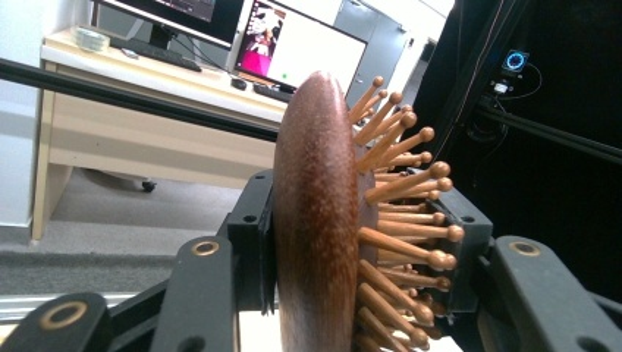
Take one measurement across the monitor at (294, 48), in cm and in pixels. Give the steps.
Actual size ≈ 59.9 cm
Opposite edges: (245, 32), (355, 69)
Size in the image = √((355 − 245)² + (69 − 32)²) = 116 px
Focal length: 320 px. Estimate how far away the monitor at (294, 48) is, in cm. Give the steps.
Distance = focal length × actual size ÷ size in the image = 320 × 59.9 ÷ 116 = 165.2 cm
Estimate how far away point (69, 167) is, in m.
1.552
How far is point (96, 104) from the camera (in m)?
1.078
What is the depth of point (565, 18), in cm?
110.6
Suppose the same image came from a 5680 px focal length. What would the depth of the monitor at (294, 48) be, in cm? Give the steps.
Distance = focal length × actual size ÷ size in the image = 5680 × 59.9 ÷ 116 = 2933.0 cm
